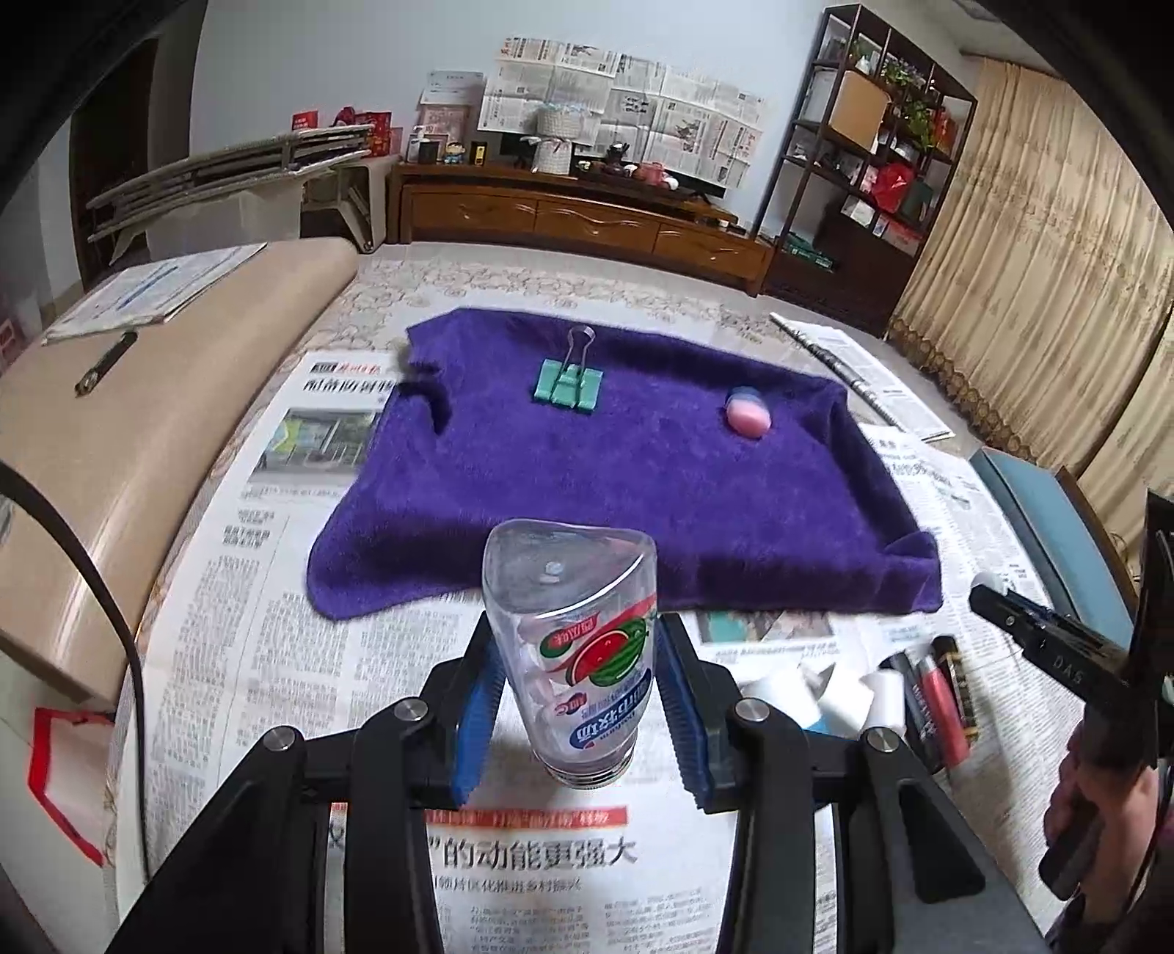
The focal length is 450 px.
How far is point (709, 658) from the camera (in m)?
0.199
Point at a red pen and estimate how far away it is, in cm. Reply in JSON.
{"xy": [943, 710], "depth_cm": 18.2}
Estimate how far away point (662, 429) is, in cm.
30.2
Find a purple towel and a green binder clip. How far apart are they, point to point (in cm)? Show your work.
Purple towel: pixel (797, 518), depth ≈ 27.1 cm
Green binder clip: pixel (569, 385), depth ≈ 29.6 cm
Gap in the image plane ≈ 17.4 cm
Depth gap = 29.6 − 27.1 = 2.5 cm
Distance = √(gap in the image plane² + depth gap²) = √(17.4² + 2.5²) = 17.6 cm
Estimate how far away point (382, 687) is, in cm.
16.1
